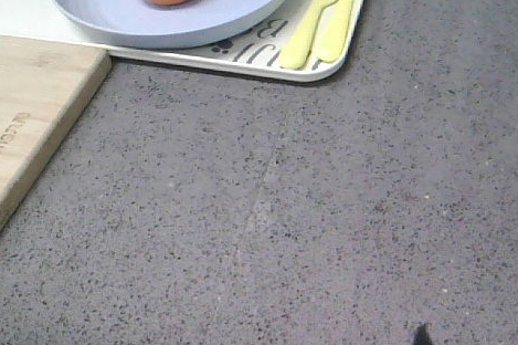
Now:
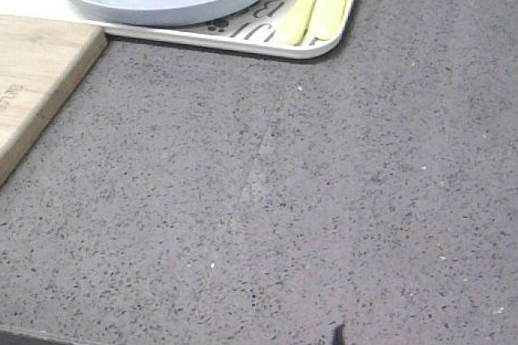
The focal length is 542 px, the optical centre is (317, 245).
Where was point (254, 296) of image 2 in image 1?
[260, 330]
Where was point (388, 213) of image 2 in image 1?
[391, 244]
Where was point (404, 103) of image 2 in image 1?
[407, 128]
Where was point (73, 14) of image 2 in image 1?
[79, 38]
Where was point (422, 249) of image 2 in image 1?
[424, 281]
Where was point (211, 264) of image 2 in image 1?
[218, 297]
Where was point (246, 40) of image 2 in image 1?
[250, 63]
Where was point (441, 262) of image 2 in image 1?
[443, 294]
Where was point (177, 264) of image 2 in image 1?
[184, 297]
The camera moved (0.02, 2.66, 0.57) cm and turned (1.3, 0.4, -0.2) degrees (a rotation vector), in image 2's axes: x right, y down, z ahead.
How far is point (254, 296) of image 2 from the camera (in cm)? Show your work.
Same point in image 1: (260, 330)
Lens distortion: small
Corrected for the turn = (260, 330) rotated by (-1.3, -0.4, 0.2) degrees = (256, 343)
Shift in y = 343 - 296 = 47 px
Pixels from centre = 343 - 245 = 98 px
Depth = (focal length · move down - pixels from centre · move ahead) / shift = (542 · 2.66 - 98 · 0.57) / 47 = (1441.72 - 55.86) / 47 = 1385.86 / 47 = 29.5 cm
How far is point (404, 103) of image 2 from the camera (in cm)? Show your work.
Same point in image 1: (407, 128)
Lens distortion: small
Corrected for the turn = (407, 128) rotated by (-1.3, -0.4, 0.2) degrees = (403, 141)
Shift in y = 141 - 103 = 38 px
Pixels from centre = 141 - 245 = -104 px
Depth = (focal length · move down - pixels from centre · move ahead) / shift = (542 · 2.66 - (-104) · 0.57) / 38 = (1441.72 - (-59.28)) / 38 = 1501 / 38 = 39.5 cm
